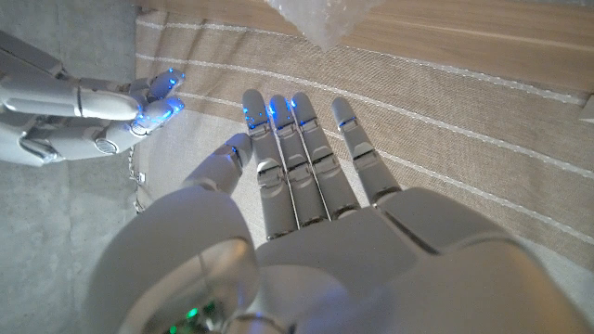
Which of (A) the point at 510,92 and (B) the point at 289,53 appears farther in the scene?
(B) the point at 289,53

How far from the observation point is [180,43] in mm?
751

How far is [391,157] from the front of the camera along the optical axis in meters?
0.558

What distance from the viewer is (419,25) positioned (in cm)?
33.6

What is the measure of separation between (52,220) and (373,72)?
47.47 inches

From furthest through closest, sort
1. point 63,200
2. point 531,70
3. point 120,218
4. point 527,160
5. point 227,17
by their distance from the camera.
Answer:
1. point 120,218
2. point 63,200
3. point 227,17
4. point 527,160
5. point 531,70

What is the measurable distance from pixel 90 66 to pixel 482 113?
1213 millimetres

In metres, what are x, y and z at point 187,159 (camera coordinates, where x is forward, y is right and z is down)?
(0.861, -0.436, -0.052)

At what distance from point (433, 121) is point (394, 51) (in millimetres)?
180

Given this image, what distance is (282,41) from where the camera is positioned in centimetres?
60.9

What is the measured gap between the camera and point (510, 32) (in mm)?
283

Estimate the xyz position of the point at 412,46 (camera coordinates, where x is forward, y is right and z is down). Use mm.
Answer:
(427, 248, -239)

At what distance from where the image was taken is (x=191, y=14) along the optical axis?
68.0 centimetres

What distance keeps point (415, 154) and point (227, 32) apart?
662mm

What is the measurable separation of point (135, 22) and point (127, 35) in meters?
0.058

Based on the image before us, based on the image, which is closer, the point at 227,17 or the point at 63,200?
the point at 227,17

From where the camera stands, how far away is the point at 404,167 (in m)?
0.550

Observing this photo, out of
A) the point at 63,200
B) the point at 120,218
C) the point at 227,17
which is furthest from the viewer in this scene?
the point at 120,218

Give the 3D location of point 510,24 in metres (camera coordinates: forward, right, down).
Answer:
(0.270, 0.284, -0.178)

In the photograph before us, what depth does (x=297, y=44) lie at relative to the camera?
1.949 ft

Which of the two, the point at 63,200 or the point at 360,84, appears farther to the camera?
the point at 63,200

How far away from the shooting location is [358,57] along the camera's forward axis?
0.540 meters

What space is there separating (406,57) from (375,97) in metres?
0.104
